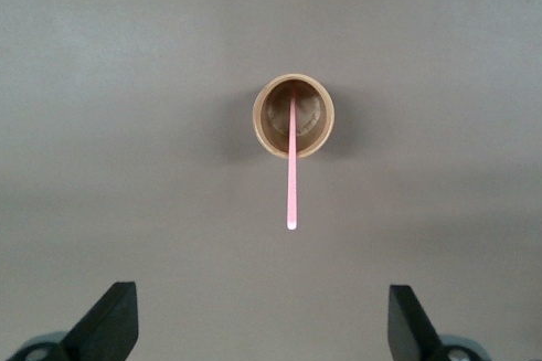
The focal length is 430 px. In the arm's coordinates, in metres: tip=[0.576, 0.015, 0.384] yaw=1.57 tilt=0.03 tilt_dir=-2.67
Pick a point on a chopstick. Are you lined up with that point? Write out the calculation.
Chopstick: pixel (293, 165)
Going straight down, the gripper lands at: (288, 159)
Offset right in the image ≈ 0.007 m
Offset up in the image ≈ 0.013 m
Image right, in the arm's axes = (cos(yaw), sin(yaw)) = (cos(1.57), sin(1.57)) = (0.001, 1.000)
Image up, in the arm's axes = (-sin(yaw), cos(yaw)) = (-1.000, 0.001)
Move = offset right × image right + offset up × image up = 0.007 × (0.001, 1.000) + 0.013 × (-1.000, 0.001) = (-0.013, 0.007) m
Goal = tip + move = (0.576, 0.015) + (-0.013, 0.007) = (0.563, 0.022) m
Distance to move = √((-0.013)² + 0.007²) = 0.015 m
Lined up (within 0.02 m)? 0.015 < 0.02, so yes
